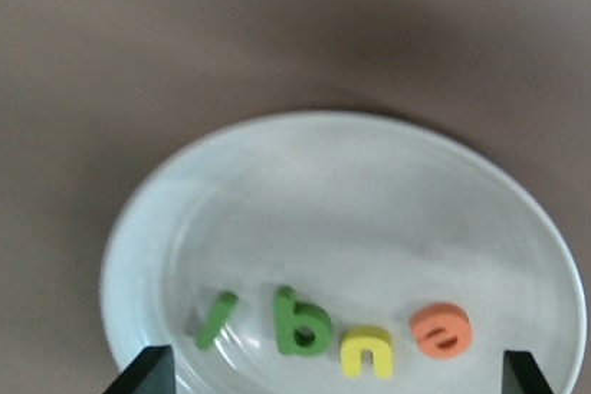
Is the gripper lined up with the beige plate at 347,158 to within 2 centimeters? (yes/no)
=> No
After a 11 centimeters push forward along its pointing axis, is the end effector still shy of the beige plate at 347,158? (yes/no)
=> No
